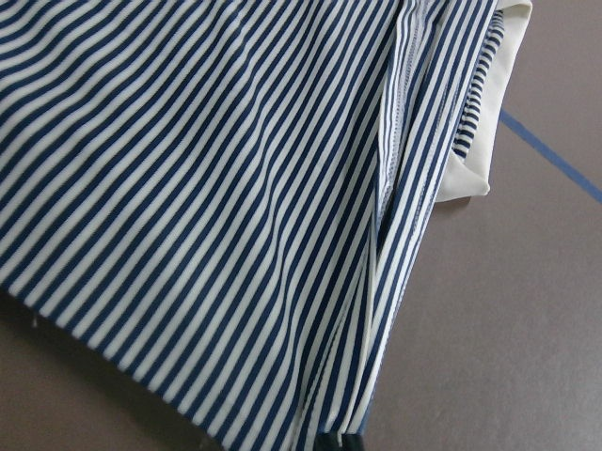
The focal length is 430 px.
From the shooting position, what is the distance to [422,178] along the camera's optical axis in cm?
21.6

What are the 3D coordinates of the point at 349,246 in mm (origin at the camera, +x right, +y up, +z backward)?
(21, -10, -197)

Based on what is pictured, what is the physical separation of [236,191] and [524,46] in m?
0.261

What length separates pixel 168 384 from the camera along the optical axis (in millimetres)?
162

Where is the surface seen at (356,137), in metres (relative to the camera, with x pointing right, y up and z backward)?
(0.027, 0.043, -0.218)

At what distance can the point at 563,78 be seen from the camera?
32.6 cm

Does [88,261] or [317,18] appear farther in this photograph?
[317,18]

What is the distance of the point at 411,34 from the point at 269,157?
12.0cm

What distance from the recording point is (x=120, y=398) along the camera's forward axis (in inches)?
6.39

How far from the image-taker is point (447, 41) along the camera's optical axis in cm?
25.8

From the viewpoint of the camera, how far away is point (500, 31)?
0.933 ft

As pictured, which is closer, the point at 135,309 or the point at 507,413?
the point at 135,309

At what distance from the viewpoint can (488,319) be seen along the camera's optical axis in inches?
9.12

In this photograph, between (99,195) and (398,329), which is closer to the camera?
(99,195)

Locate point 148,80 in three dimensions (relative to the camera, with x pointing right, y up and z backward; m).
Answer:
(-0.069, 0.065, -0.196)

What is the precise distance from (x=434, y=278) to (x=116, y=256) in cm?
15.3

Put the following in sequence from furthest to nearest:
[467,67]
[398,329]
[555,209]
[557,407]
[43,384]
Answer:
[555,209], [467,67], [557,407], [398,329], [43,384]

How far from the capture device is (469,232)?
0.245 metres

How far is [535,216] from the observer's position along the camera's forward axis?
10.59 inches

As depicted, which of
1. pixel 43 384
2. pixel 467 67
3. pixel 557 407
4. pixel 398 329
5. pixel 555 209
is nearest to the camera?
pixel 43 384

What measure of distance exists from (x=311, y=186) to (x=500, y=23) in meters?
0.189

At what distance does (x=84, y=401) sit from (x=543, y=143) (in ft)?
0.990

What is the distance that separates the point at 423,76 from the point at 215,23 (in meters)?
0.116
